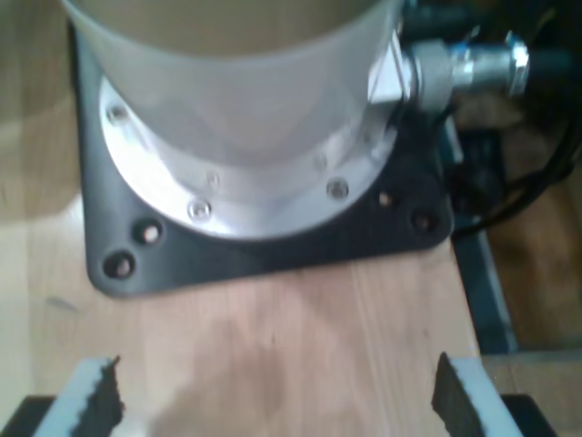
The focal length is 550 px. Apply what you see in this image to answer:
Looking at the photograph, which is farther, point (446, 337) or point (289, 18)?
point (446, 337)

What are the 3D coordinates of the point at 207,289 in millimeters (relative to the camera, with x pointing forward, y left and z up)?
(219, 33, -26)

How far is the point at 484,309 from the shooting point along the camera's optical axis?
0.886 meters

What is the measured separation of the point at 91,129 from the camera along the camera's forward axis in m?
0.230

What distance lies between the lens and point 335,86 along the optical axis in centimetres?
14.7

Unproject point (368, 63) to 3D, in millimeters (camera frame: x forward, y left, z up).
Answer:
(151, -21, 43)

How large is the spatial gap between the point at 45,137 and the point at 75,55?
3.9 centimetres

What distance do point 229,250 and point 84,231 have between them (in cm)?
6.0

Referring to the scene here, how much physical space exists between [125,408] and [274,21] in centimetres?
15.5

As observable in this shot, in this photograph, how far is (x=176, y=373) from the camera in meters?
0.210

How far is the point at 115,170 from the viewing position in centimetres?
22.5

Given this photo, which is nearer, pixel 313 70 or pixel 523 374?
pixel 313 70

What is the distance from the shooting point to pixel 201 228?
0.688 ft

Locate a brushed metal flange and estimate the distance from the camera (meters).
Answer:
(272, 205), 0.212 meters

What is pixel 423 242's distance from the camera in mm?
221

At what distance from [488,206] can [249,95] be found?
0.132 meters

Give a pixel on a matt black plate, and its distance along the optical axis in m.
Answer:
[227,259], 0.218 m

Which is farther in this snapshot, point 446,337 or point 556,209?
point 556,209

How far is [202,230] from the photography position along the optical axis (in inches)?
8.27
